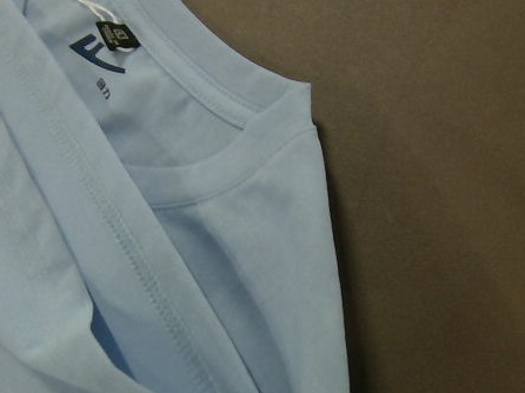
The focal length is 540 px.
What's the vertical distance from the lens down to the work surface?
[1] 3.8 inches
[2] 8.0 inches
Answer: 2
